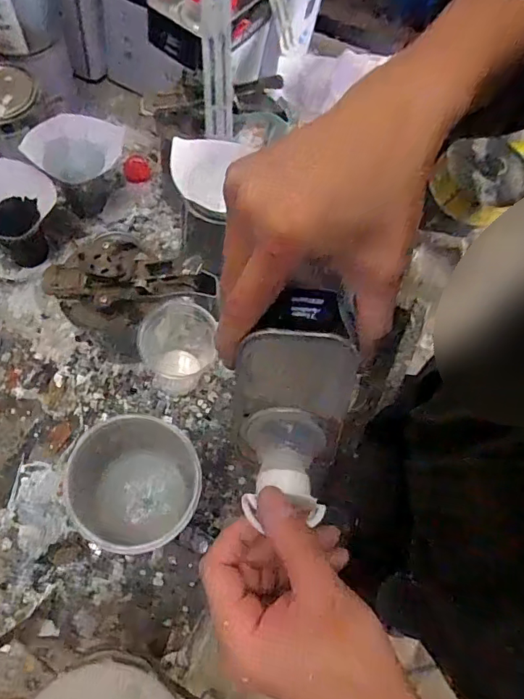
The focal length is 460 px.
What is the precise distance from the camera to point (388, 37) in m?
1.209

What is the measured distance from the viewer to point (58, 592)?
0.481 metres

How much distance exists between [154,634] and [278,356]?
42.2 cm

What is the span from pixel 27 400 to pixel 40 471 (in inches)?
3.70

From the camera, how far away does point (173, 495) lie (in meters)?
0.424

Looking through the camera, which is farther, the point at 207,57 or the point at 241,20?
the point at 241,20

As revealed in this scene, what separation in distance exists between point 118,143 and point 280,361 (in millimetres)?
525

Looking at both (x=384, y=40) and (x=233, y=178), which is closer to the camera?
(x=233, y=178)

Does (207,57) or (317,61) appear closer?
(207,57)

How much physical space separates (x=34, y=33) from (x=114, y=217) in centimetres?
29.6

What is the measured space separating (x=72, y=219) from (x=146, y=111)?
0.192 metres

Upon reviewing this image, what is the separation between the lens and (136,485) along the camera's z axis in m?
0.424

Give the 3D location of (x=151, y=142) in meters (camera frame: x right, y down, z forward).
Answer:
(-0.188, -0.334, 0.759)

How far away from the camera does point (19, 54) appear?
61.7 centimetres

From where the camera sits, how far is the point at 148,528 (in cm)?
40.7

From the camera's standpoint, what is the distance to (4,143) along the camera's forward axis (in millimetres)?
584

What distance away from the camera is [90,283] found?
1.524 feet

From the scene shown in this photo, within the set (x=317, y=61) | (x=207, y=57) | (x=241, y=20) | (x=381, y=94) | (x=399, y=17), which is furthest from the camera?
(x=399, y=17)

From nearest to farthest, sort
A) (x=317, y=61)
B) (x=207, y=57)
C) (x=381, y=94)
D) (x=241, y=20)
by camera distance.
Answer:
(x=381, y=94) < (x=207, y=57) < (x=241, y=20) < (x=317, y=61)

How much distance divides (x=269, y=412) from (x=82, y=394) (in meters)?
0.386

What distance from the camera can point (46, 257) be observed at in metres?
0.643

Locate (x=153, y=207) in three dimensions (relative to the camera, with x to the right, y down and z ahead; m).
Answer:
(-0.172, -0.213, 0.705)

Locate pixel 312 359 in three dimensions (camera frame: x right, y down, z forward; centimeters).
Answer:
(2.3, 0.6, 24.6)
